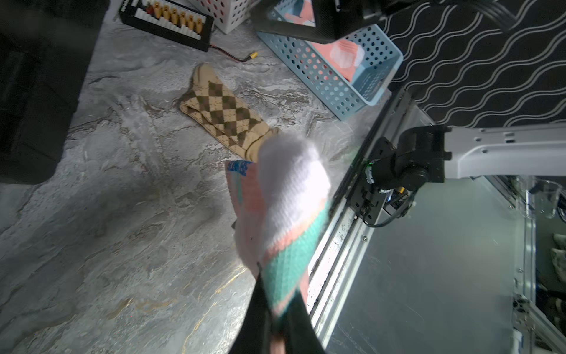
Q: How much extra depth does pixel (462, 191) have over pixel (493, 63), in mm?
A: 109
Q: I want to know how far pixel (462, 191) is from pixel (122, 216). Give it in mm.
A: 754
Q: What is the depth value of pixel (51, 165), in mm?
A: 241
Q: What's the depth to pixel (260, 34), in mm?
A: 427
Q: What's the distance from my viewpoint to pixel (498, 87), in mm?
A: 439
